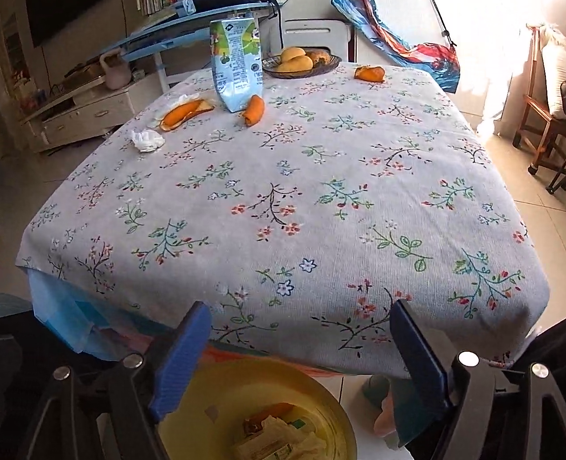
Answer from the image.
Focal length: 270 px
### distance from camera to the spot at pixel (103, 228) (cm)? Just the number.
19.4

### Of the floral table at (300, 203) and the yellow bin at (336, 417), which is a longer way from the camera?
yellow bin

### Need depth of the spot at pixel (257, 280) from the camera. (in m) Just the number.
0.147

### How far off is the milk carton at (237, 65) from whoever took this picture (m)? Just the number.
0.294

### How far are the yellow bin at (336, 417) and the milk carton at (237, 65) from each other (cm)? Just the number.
42.0

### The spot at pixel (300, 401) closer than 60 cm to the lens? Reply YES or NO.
YES

